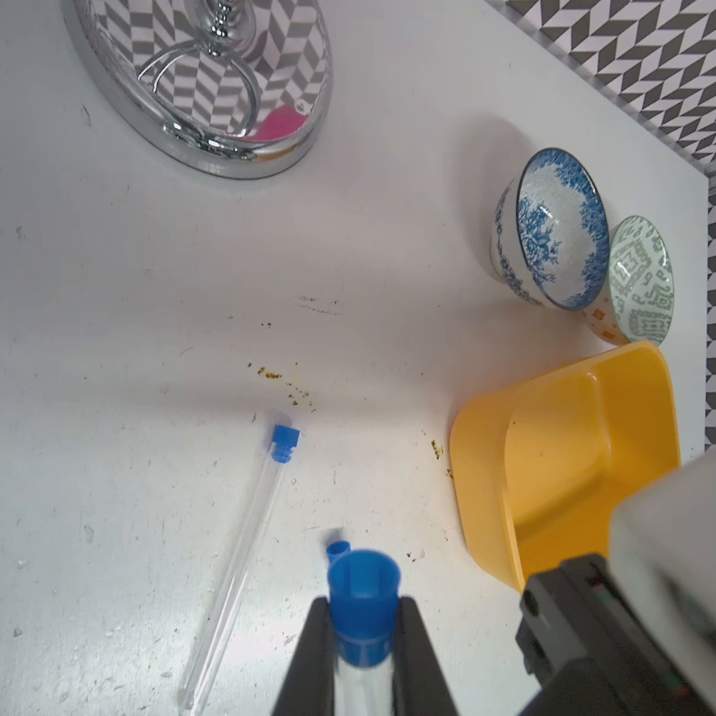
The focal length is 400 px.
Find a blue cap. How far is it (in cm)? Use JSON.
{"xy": [366, 573], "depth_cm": 8.9}
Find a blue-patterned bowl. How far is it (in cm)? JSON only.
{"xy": [549, 227], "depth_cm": 38.1}
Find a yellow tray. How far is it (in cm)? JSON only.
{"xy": [557, 443], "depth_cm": 40.6}
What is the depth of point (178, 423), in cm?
23.4
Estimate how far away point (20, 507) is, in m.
0.20
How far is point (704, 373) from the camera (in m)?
0.61
